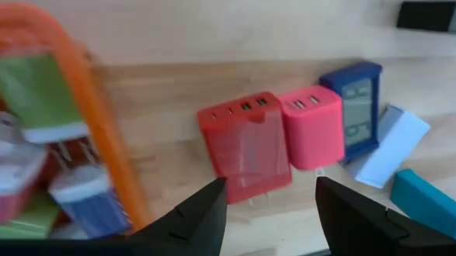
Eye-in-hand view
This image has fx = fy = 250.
To grab the red block at (245, 147), do I steer left or right? Use a full sentence.
From the hand's current position, the red block at (245, 147) is to the left.

Distance of the red block at (245, 147) from the lens? Use a full sentence.
The distance between the lens and the red block at (245, 147) is 5.4 inches.

how far up or down should you move the gripper, in its own frame, to line up on the red block at (245, 147)? Use a full sentence.
For the arm to point straight at the red block at (245, 147), its up/down shift in the gripper's own frame is 0.2 inches up.

